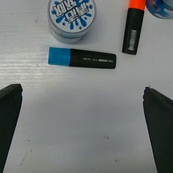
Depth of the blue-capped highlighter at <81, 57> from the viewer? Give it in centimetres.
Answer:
34 centimetres.
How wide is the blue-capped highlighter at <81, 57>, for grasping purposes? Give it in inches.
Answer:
1 inch.
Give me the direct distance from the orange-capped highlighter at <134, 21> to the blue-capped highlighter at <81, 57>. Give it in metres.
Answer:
0.10 metres.
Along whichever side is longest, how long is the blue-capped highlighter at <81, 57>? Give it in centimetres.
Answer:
10 centimetres.
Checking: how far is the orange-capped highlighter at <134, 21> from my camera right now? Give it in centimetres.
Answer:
36 centimetres.
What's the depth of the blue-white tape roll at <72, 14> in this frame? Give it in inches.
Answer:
11 inches.
